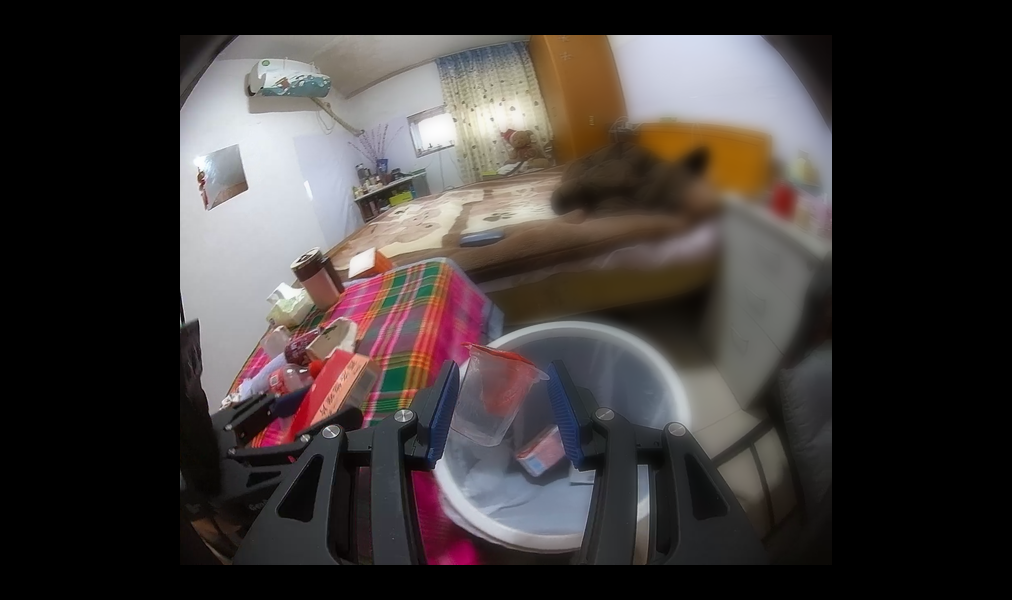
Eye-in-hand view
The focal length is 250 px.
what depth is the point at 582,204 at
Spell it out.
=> Seventy-seven centimetres.
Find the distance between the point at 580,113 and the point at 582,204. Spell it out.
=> One hundred thirty-eight centimetres.
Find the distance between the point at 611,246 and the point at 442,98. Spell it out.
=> Two hundred sixty centimetres.
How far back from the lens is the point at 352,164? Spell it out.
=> Two hundred seven centimetres.
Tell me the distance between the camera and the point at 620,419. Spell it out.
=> Seven centimetres.
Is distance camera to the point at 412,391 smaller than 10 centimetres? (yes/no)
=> No.
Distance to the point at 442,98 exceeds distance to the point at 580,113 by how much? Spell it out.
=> Forty-nine centimetres.
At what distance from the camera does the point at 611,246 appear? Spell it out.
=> Sixty-one centimetres.
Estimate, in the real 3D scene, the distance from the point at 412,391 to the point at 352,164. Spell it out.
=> Two hundred eighty-six centimetres.
